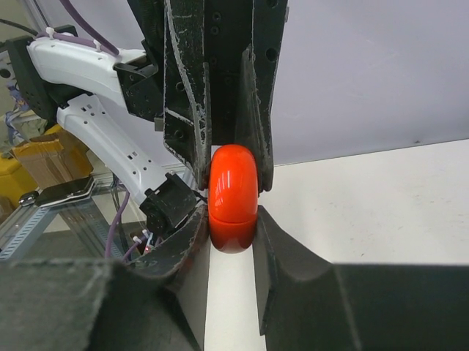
Input: Quick one: is the red disc at (233, 193) under 10 millimetres wide? (yes/no)
Output: No.
Input: wondering how long the red disc at (233, 193) is
Answer in millimetres. Roughly is fine.
Output: About 47 millimetres.
